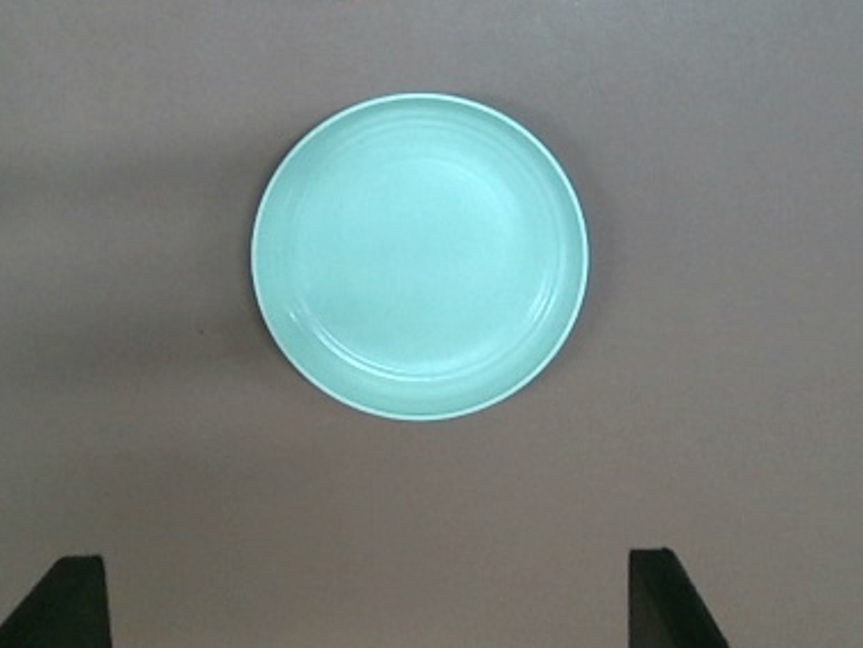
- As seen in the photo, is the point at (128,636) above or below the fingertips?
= below
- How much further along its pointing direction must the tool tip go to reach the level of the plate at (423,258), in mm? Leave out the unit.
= 378
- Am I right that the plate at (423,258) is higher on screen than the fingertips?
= yes
